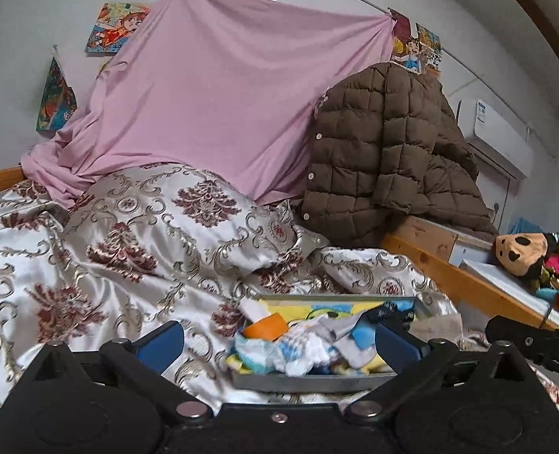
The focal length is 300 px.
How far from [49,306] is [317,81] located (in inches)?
44.25

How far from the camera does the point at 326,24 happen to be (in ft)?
3.326

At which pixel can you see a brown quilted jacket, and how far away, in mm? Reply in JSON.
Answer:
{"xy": [387, 157], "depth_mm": 788}

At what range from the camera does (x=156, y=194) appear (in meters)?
0.707

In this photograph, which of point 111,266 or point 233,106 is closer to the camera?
point 111,266

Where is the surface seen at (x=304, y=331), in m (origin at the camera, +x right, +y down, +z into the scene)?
(0.038, 0.156, 0.424)

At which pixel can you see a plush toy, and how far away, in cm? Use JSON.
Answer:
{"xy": [523, 252], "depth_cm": 54.2}

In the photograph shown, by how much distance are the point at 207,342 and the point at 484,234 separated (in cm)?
83.8

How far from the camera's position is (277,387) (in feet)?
1.230

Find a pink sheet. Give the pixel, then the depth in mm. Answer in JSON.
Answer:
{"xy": [217, 109], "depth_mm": 989}

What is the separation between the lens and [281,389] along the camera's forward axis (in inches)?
14.80

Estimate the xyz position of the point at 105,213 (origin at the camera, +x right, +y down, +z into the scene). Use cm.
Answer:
(-40.3, -3.9, 60.5)

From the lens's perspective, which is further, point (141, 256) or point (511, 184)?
point (511, 184)

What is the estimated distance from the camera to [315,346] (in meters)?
0.400

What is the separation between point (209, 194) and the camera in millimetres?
780

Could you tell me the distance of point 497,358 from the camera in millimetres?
71

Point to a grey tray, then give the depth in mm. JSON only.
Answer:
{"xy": [308, 381], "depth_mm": 367}

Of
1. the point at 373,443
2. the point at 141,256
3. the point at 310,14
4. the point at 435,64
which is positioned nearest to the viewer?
the point at 373,443

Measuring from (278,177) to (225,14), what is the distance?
0.694m

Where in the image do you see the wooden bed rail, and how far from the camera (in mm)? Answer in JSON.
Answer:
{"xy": [463, 284], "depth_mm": 548}

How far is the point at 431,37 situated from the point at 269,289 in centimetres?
159.5

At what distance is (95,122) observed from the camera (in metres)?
0.737
